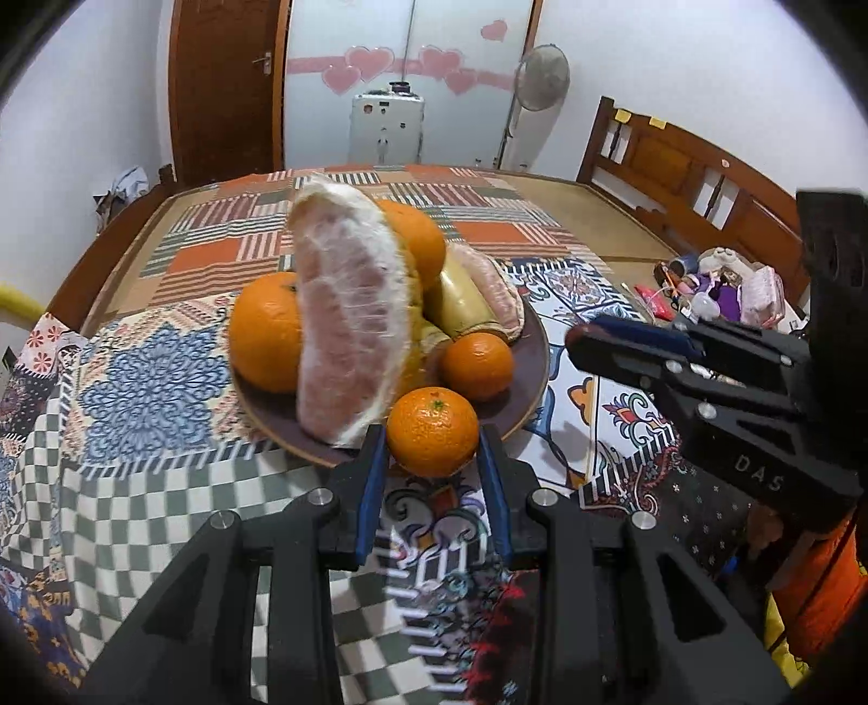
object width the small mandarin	0.031 m
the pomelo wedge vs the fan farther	the fan
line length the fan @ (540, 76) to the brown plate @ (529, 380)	1.786 m
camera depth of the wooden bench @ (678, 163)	0.905 m
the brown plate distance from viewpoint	0.178 m
